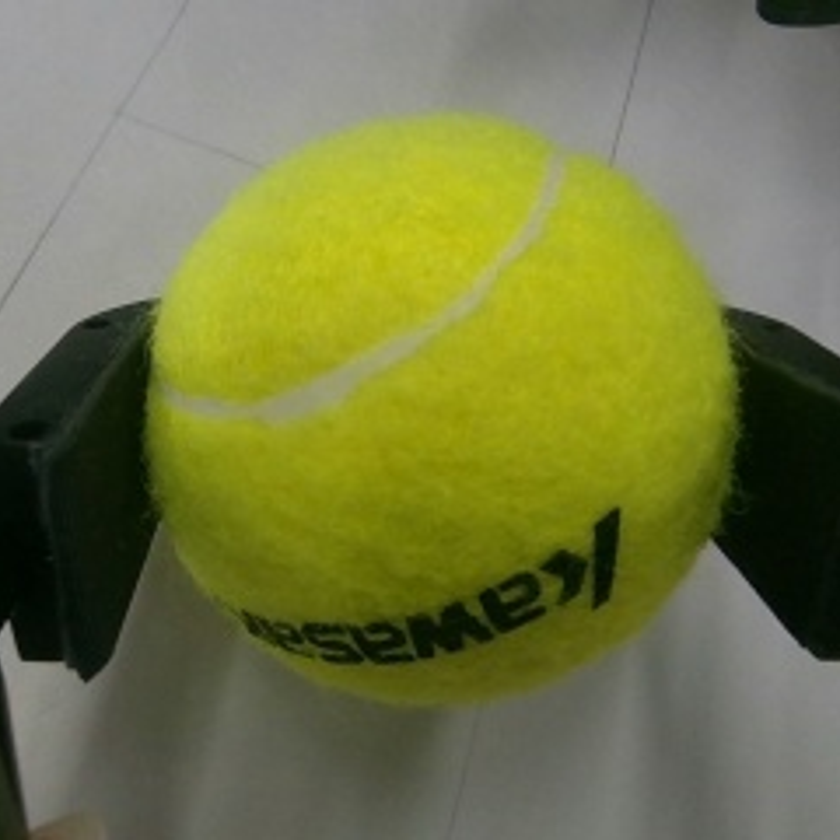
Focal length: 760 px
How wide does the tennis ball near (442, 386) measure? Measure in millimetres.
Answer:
55mm
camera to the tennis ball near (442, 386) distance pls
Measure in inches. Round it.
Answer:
2in
